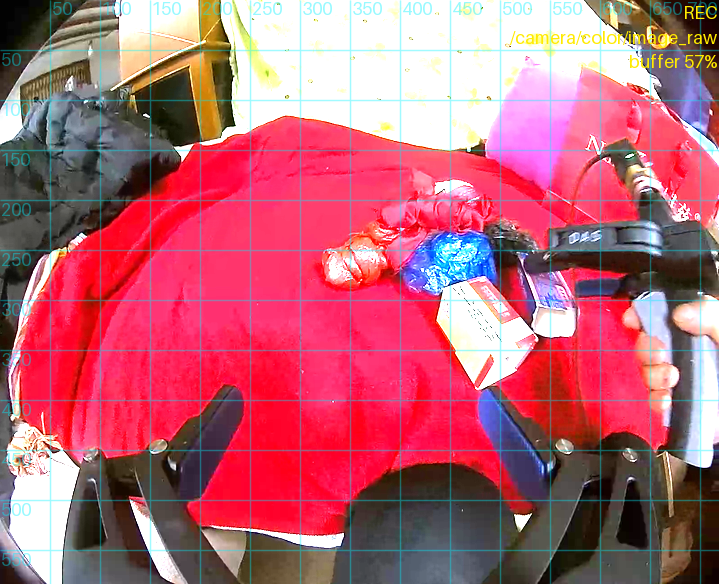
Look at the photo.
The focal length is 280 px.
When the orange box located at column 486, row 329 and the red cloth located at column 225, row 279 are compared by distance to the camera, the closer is the orange box.
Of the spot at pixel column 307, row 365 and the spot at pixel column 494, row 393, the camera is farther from the spot at pixel column 307, row 365.
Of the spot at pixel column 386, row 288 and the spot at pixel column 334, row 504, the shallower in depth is the spot at pixel column 334, row 504.
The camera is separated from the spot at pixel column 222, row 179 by 48.9 centimeters.
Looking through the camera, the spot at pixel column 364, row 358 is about 24.2 centimeters away.
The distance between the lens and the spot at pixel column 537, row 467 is 5.8 centimeters.
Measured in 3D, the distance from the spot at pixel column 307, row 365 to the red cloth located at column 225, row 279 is 16.4 centimeters.
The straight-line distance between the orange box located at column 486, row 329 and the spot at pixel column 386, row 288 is 12.6 centimeters.
